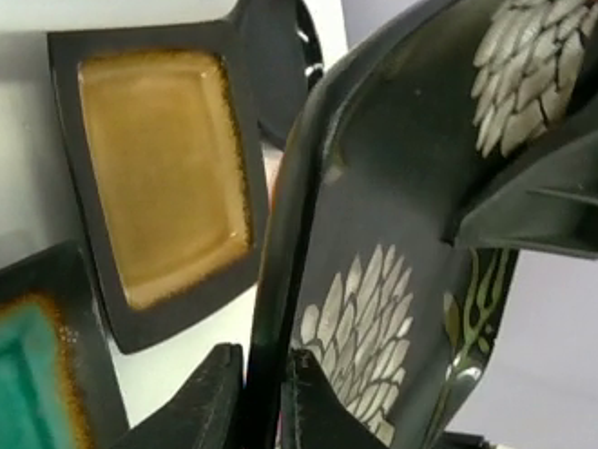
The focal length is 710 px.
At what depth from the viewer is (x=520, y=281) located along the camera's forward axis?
31.28 inches

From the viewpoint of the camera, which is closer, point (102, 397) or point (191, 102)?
point (102, 397)

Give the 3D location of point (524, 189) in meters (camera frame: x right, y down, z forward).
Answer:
(0.080, -0.012, 0.254)

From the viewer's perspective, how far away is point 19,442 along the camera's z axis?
0.351 meters

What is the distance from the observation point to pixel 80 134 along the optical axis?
1.276 feet

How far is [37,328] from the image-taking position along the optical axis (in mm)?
359

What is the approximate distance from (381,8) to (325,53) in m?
0.111

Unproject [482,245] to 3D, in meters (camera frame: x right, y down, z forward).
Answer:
(0.066, 0.008, 0.256)

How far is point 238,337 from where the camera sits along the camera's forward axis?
0.546 metres

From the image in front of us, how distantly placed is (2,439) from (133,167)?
0.180 metres

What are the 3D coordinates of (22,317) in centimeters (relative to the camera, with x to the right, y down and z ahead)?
(-13.8, 4.7, 34.9)

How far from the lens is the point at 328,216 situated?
157mm

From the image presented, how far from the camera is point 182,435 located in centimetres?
9.2

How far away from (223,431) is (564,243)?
217 millimetres

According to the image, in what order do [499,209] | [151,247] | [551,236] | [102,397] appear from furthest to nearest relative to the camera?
1. [151,247]
2. [102,397]
3. [551,236]
4. [499,209]

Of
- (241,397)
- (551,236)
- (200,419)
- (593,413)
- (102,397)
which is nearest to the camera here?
(200,419)

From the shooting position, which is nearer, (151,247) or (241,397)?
(241,397)

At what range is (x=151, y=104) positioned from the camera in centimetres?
46.2

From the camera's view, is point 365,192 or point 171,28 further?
point 171,28

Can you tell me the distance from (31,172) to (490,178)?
0.244 meters

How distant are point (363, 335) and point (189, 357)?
12.37 inches

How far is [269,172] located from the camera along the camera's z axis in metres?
0.606

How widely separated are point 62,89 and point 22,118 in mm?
26
